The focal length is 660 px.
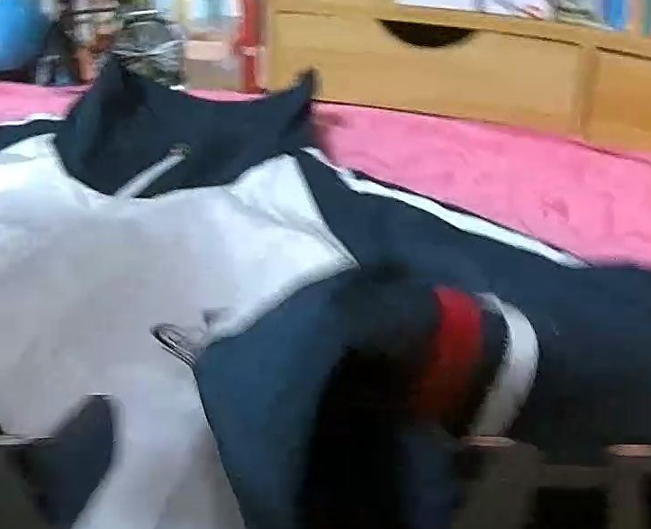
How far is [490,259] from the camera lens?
0.297m

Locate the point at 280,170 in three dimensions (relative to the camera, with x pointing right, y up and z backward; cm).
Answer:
(-2.4, 5.1, -36.6)

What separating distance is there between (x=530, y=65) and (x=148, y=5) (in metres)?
0.340

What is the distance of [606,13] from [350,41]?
0.634ft

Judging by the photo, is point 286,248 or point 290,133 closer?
point 286,248

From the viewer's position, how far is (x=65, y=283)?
0.295 m

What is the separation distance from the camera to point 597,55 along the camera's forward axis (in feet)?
1.409

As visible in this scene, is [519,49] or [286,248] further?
[519,49]

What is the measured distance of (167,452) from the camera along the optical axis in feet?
0.686

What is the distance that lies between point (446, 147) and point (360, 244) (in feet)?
0.510

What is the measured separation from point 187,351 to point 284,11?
1.093ft

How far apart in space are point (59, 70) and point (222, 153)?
282mm

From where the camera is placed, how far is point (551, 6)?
431 millimetres

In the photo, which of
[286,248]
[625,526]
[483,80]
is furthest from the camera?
[483,80]

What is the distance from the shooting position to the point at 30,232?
0.337 metres

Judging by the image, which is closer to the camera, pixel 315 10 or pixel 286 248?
pixel 286 248

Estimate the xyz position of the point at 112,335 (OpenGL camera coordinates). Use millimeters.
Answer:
(-85, -29, -262)

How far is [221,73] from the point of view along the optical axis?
0.533 meters

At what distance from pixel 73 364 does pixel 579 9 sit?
0.414 meters

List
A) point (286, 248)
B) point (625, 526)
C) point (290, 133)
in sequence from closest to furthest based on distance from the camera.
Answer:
1. point (625, 526)
2. point (286, 248)
3. point (290, 133)

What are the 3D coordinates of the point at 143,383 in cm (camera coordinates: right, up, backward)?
(-6.6, -4.4, -23.9)

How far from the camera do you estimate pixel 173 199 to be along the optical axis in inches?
14.18

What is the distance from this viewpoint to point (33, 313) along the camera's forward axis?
275 mm
